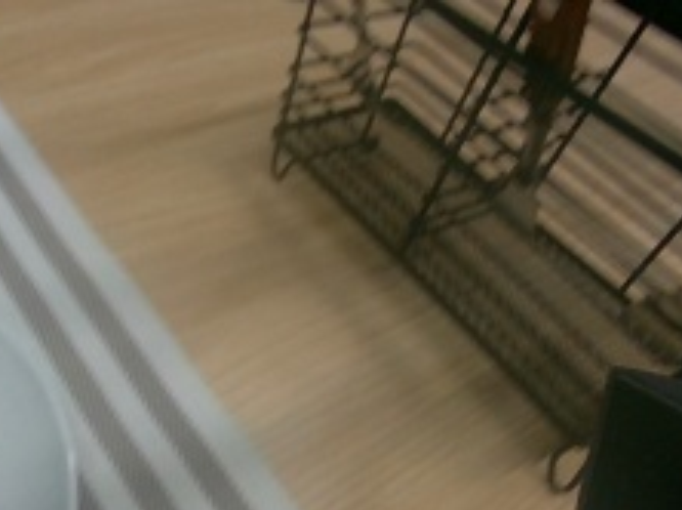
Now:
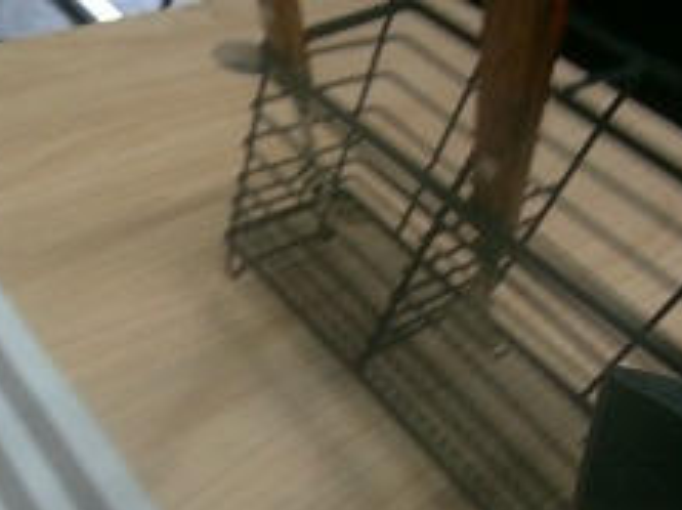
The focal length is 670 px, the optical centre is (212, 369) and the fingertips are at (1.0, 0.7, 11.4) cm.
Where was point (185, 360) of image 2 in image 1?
[231, 249]
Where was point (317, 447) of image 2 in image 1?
[357, 332]
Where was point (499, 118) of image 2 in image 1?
out of view
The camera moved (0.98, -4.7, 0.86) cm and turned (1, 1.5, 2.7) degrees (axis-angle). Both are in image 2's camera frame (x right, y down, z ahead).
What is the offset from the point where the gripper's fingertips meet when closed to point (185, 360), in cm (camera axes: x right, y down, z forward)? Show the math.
Same point in image 1: (231, 249)
Lens distortion: small
Without the rotation = (231, 249) rotated by (-1, -1.5, -2.7) degrees = (208, 261)
Parallax in y = 261 - 360 = -99 px
Pixels from centre = 261 - 369 = -108 px
Depth = (focal length * move down - pixels from centre * move ahead) / parallax = (670 * (-4.7) - (-108) * 0.86) / (-99) = (-3149 - (-92.88)) / (-99) = -3056.12 / (-99) = 30.9 cm
Right of the camera = (x - centre x) * depth / focal length = (185 - 212) * 30.9 / 670 = -1.2 cm
Down from the camera = (y - centre y) * depth / focal length = (360 - 369) * 30.9 / 670 = -0.4 cm
Offset = (right, down, depth) - fingertips = (-1.2, -0.4, 30.9) - (1.0, 0.7, 11.4) = (-2.2, -1.1, 19.5) cm
Would closing now pinch that exact spot? no
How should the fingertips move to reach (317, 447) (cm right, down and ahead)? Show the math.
Same point in image 1: (357, 332)
Lens distortion: small
Without the rotation = (357, 332) rotated by (-1, -1.5, -2.7) degrees = (337, 338)
Parallax in y = 338 - 447 = -109 px
Pixels from centre = 338 - 369 = -31 px
Depth = (focal length * move down - pixels from centre * move ahead) / parallax = (670 * (-4.7) - (-31) * 0.86) / (-109) = (-3149 - (-26.66)) / (-109) = -3122.34 / (-109) = 28.6 cm
Right of the camera = (x - centre x) * depth / focal length = (317 - 212) * 28.6 / 670 = 4.5 cm
Down from the camera = (y - centre y) * depth / focal length = (447 - 369) * 28.6 / 670 = 3.3 cm
Offset = (right, down, depth) - fingertips = (4.5, 3.3, 28.6) - (1.0, 0.7, 11.4) = (3.5, 2.6, 17.2) cm
Would closing now pinch that exact spot? no
